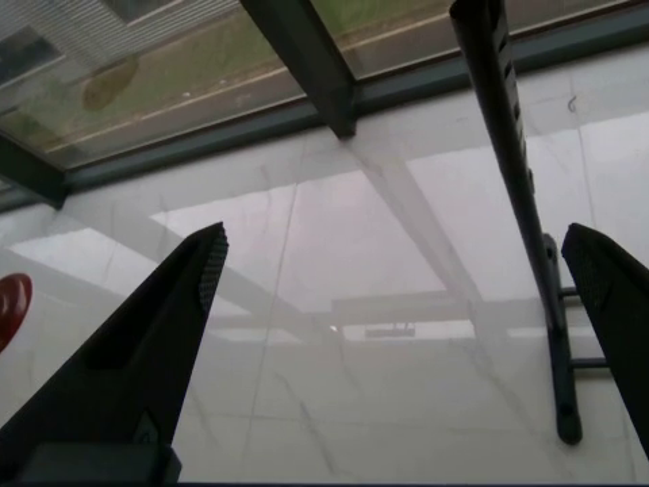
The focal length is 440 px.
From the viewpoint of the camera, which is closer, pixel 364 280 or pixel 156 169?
pixel 364 280

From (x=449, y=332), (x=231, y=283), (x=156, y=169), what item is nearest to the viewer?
(x=449, y=332)

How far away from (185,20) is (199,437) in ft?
3.446

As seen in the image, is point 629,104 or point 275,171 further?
point 275,171

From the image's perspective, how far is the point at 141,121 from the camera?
1484 millimetres

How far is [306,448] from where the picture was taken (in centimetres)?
98.8

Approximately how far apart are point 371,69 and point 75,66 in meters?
0.854

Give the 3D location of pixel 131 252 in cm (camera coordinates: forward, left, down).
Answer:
(150.4, 63.3, 2.9)

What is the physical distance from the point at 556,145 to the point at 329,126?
0.593m

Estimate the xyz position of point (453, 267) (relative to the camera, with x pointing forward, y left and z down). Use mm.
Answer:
(993, -294, 54)

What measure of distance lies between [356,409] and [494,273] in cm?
42.3

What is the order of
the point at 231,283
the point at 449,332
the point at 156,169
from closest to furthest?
the point at 449,332
the point at 231,283
the point at 156,169

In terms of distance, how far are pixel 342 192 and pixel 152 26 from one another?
2.123ft

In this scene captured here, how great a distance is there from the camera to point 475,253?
0.985m

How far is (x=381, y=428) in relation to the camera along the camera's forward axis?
92.6cm

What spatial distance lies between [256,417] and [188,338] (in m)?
0.951

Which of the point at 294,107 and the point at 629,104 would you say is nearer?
the point at 629,104

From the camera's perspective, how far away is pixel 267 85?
128.6 centimetres

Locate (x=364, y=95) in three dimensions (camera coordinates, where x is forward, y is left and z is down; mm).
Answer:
(1244, -112, -418)

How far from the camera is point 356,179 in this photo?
1217mm

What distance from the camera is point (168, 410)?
0.601 feet

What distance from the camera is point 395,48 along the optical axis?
1.158m

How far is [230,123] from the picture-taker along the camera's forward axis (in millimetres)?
1419
